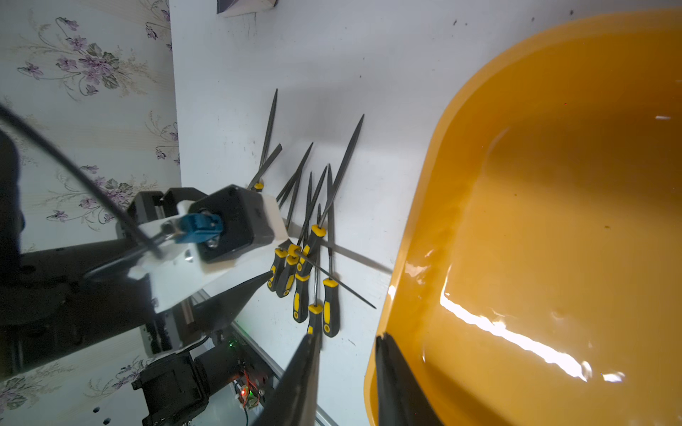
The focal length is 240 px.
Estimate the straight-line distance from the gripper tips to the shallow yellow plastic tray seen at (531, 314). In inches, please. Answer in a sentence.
The distance separating the shallow yellow plastic tray seen at (531, 314) from the fingertips is 5.4in.
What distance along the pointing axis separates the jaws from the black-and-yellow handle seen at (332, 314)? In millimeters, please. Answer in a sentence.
Moving straight along its axis, the tool tip reaches the level of the black-and-yellow handle seen at (332, 314) after 125mm.
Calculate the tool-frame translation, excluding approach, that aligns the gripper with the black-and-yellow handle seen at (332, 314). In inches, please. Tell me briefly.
Move the gripper 0.5in to the left and 4.8in down.
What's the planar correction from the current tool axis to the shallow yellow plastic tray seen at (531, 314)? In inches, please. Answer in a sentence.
It's 4.8in to the right and 1.5in down in the gripper's frame.
